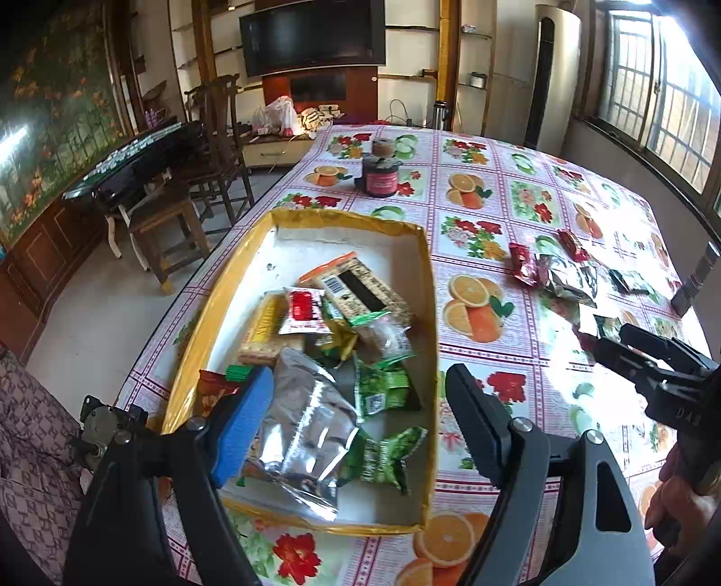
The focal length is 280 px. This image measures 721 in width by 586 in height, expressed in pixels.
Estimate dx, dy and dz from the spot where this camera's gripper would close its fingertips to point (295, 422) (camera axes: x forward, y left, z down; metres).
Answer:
(0.023, 0.038, 0.041)

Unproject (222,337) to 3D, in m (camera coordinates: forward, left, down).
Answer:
(0.228, 0.122, 0.035)

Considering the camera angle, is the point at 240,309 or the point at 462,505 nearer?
the point at 462,505

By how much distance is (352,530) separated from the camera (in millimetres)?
116

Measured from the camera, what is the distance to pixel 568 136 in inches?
52.59

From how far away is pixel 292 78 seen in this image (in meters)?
1.811

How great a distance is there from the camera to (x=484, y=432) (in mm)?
71

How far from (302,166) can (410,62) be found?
6.609ft

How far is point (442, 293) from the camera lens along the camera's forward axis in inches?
11.14

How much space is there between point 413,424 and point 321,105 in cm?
257.3

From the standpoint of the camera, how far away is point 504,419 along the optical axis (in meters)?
0.071

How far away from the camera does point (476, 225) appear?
0.363m

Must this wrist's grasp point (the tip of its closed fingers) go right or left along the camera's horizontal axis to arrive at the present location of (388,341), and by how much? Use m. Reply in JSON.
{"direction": "right", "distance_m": 0.022}

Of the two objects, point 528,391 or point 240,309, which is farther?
point 240,309

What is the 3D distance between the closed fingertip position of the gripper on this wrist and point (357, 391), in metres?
0.054

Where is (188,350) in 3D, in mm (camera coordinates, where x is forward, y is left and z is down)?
(182, 131, 40)

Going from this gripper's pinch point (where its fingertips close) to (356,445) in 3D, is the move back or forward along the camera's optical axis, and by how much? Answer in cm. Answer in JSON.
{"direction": "forward", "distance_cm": 2.6}

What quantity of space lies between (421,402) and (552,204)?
0.420 metres

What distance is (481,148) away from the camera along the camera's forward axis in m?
0.459

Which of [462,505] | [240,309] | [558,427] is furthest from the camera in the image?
[240,309]

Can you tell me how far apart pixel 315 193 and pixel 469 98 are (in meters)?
2.097

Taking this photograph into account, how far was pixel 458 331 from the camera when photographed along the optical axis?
0.251 meters

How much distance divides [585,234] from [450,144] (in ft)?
1.014

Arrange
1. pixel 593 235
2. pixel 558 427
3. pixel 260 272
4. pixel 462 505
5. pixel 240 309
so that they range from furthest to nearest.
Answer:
pixel 593 235 → pixel 260 272 → pixel 240 309 → pixel 558 427 → pixel 462 505

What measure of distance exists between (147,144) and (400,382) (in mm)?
1824

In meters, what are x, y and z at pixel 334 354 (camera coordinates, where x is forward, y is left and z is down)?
(0.203, 0.018, 0.042)

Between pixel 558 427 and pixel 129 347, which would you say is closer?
pixel 558 427
